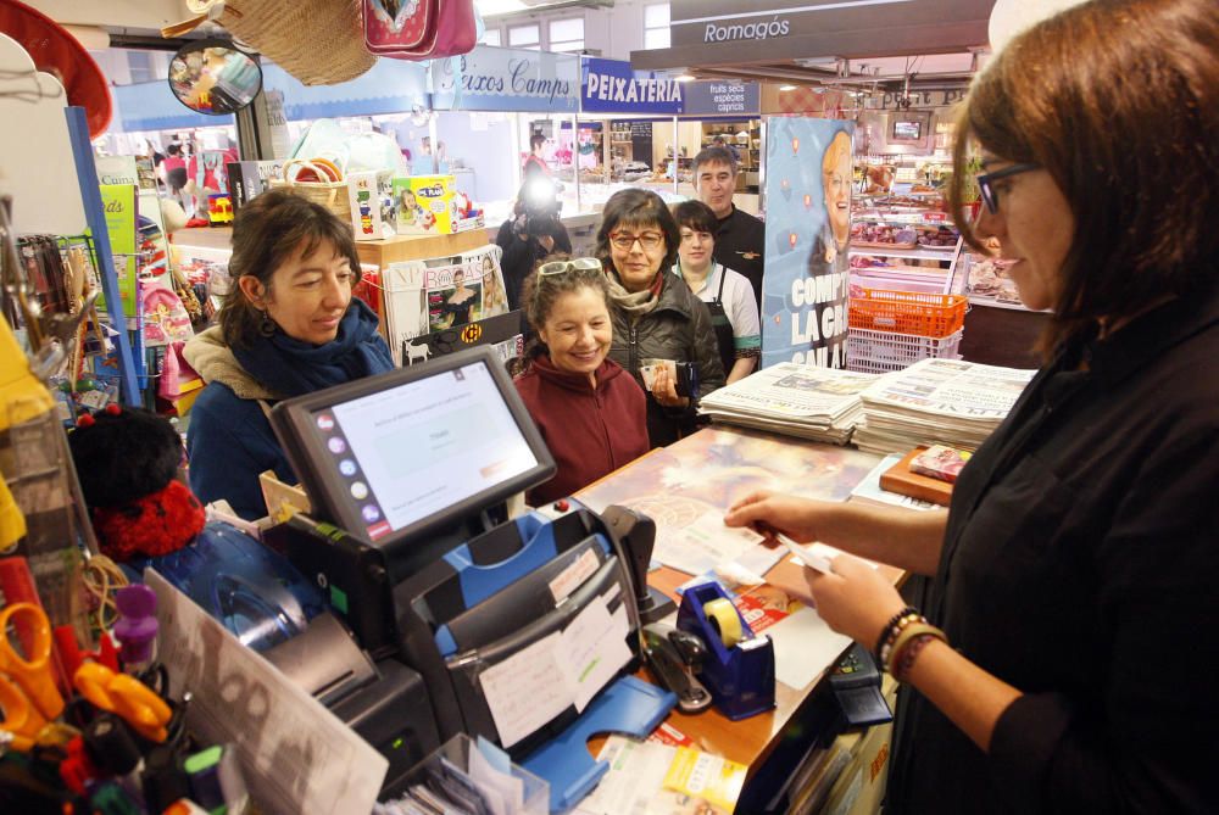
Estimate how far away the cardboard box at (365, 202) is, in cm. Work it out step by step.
Edge pixels: (362, 172), (369, 240)
True size ≈ 30.2 cm
Size in the image = √((369 - 362)² + (240 - 172)²) = 68 px
Focal length ≈ 770 px
Depth = focal length × true size / size in the image = 770 × 30.2 / 68 = 342.0 cm
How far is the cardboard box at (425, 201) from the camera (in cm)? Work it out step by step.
Edge pixels: (393, 195), (459, 195)
True size ≈ 30.5 cm
Size in the image = 459 - 393 = 66 px
Depth = focal length × true size / size in the image = 770 × 30.5 / 66 = 355.8 cm
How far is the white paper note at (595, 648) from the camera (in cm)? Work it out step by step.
Edge pixels: (621, 601), (578, 712)
True size ≈ 18.5 cm
Size in the image = √((621 - 578)² + (712 - 601)²) = 119 px
Depth = focal length × true size / size in the image = 770 × 18.5 / 119 = 119.7 cm
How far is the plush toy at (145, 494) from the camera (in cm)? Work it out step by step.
Edge pixels: (113, 406), (159, 558)
True size ≈ 22.7 cm
Size in the image = √((159 - 113)² + (558 - 406)²) = 159 px
Depth = focal length × true size / size in the image = 770 × 22.7 / 159 = 109.9 cm
